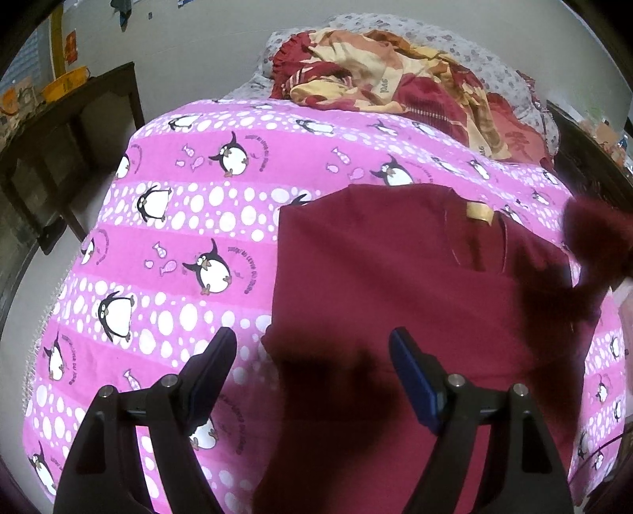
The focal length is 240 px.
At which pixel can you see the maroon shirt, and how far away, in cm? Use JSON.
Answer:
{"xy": [396, 285], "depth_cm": 20.5}

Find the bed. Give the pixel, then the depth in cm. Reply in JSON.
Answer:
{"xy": [178, 206], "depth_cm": 24.7}

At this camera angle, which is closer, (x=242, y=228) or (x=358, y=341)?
(x=358, y=341)

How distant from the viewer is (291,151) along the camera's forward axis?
0.252 m

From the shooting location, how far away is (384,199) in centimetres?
24.1

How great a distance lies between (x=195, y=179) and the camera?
25.6 centimetres

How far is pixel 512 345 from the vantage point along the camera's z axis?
0.166 m

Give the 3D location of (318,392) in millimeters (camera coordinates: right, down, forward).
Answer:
(4, 93, 161)

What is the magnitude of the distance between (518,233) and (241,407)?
0.356 m

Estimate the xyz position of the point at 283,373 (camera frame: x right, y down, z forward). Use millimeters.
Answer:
(-22, 84, 173)

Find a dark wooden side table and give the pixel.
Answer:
[99, 89]

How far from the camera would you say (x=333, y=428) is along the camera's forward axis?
14.8cm

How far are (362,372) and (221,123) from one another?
0.322 metres

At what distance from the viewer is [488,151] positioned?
554 mm

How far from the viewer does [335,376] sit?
16.5 cm

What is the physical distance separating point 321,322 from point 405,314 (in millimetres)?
70

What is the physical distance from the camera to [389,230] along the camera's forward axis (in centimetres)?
23.4

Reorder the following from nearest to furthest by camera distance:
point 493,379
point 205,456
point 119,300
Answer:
point 205,456 < point 493,379 < point 119,300

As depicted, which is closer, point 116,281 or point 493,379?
point 493,379

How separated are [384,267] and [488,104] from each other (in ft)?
2.827
